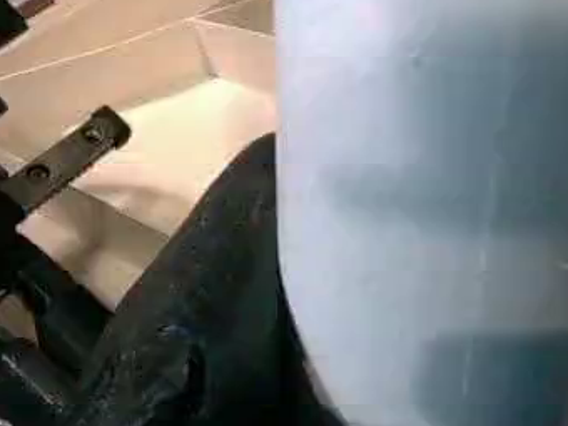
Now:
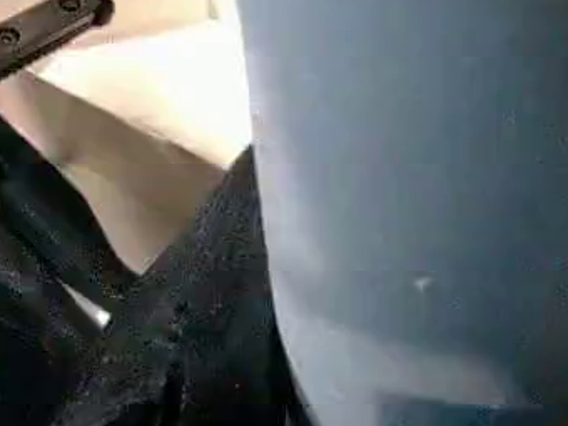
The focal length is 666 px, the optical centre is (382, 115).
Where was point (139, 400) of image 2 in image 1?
on the gripper
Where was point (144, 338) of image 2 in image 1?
on the gripper
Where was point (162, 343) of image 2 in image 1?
on the gripper
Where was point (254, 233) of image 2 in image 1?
on the gripper
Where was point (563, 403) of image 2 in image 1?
on the gripper
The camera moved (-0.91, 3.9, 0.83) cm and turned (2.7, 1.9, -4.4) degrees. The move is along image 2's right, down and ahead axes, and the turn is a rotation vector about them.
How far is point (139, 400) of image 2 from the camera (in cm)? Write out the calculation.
In image 1: it moves with the camera, so can't triangulate
Depth by eye: about 6.3 cm
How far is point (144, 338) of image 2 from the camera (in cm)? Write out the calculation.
In image 1: it moves with the camera, so can't triangulate
Depth by eye: about 6.9 cm
